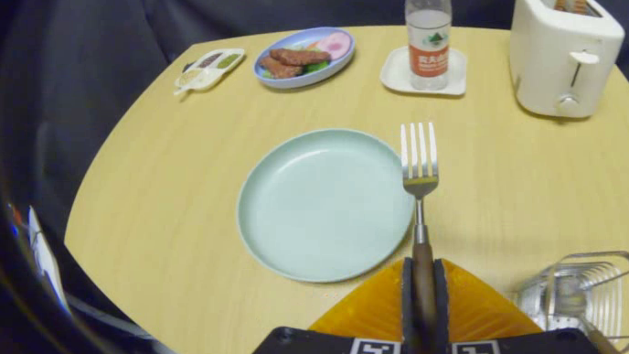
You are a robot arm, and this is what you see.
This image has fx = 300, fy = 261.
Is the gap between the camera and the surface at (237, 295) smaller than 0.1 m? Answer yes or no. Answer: no
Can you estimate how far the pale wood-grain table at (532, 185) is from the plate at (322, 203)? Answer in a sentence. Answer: From the plate at (322, 203) to the pale wood-grain table at (532, 185) it is 0.248 m.
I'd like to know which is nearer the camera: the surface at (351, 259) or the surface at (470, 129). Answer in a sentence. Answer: Of the surface at (351, 259) and the surface at (470, 129), the lower depth value goes to the surface at (351, 259).
